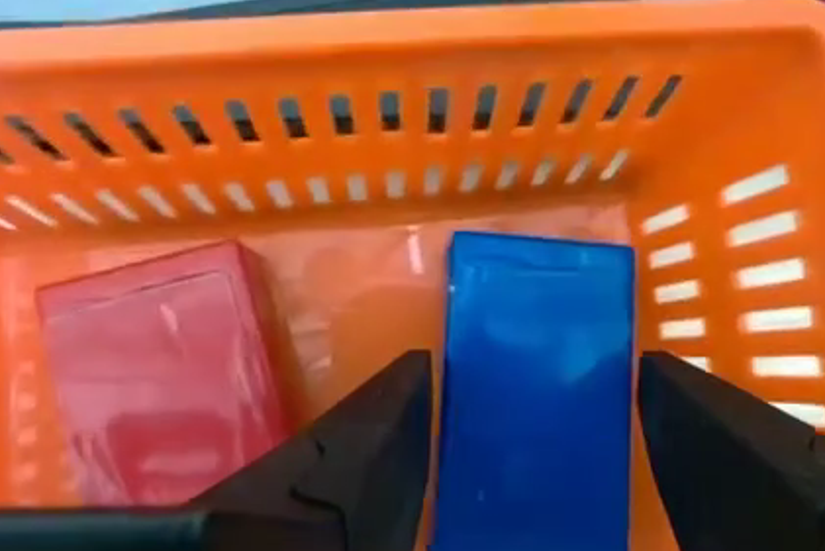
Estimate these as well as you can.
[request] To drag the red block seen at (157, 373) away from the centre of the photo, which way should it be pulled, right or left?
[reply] left
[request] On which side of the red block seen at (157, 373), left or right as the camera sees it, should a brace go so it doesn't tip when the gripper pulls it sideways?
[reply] right
